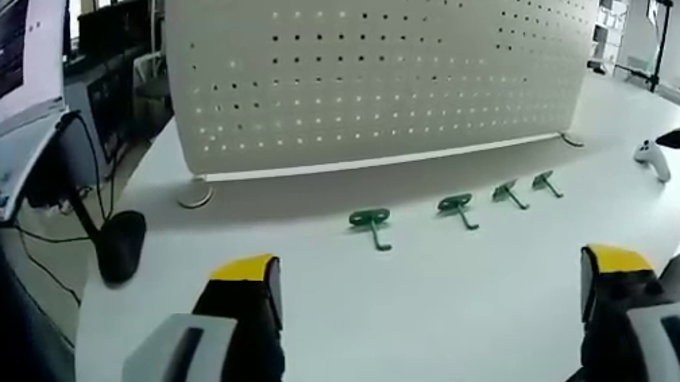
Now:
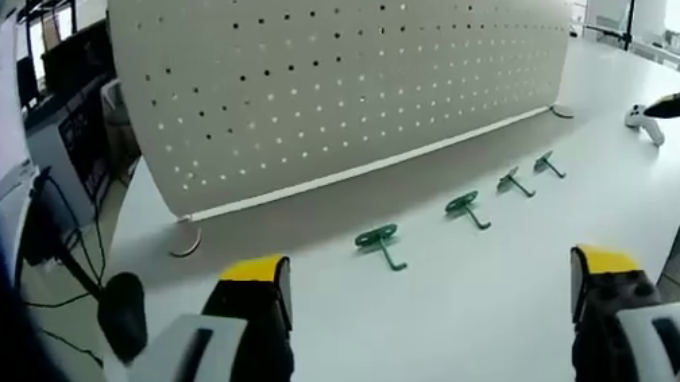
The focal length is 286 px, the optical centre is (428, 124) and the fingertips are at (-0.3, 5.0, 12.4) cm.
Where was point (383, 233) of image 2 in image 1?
[375, 216]
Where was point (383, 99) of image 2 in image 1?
[397, 101]
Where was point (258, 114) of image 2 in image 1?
[284, 95]
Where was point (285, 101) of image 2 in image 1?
[309, 89]
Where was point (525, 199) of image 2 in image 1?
[518, 210]
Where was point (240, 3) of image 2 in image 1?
out of view
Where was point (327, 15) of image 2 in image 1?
[356, 19]
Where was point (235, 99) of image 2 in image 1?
[265, 78]
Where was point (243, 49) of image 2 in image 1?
[277, 37]
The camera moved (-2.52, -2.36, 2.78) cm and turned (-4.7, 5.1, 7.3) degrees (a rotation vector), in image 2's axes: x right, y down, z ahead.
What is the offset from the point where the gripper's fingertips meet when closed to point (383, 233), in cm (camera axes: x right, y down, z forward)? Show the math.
Match in image 1: (375, 216)
Lens distortion: small
With the camera's turn undone = (375, 216) rotated by (4.7, -5.1, -7.3) degrees = (361, 200)
Parallax in y = 200 - 233 = -33 px
Pixels from centre = 200 - 124 = 76 px
Depth = (focal length * move down - pixels from centre * move ahead) / parallax = (286 * (-2.36) - 76 * 2.78) / (-33) = (-674.96 - 211.28) / (-33) = -886.24 / (-33) = 26.9 cm
Right of the camera: about -4.5 cm
Down from the camera: about 10.9 cm
Offset = (right, down, depth) - fingertips = (-4.5, 10.9, 26.9) - (-0.3, 5.0, 12.4) = (-4.2, 5.9, 14.5) cm
Between the fingers? no
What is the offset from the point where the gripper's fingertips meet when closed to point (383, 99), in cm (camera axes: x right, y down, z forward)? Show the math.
Match in image 1: (397, 101)
Lens distortion: too large to triangulate
Depth by eye: about 34.1 cm
Right of the camera = (x - centre x) * depth / focal length = (383 - 428) * 34.1 / 286 = -5.4 cm
Down from the camera = (y - centre y) * depth / focal length = (99 - 124) * 34.1 / 286 = -3.0 cm
Offset = (right, down, depth) - fingertips = (-5.4, -3.0, 34.1) - (-0.3, 5.0, 12.4) = (-5.1, -8.0, 21.7) cm
Between the fingers? no
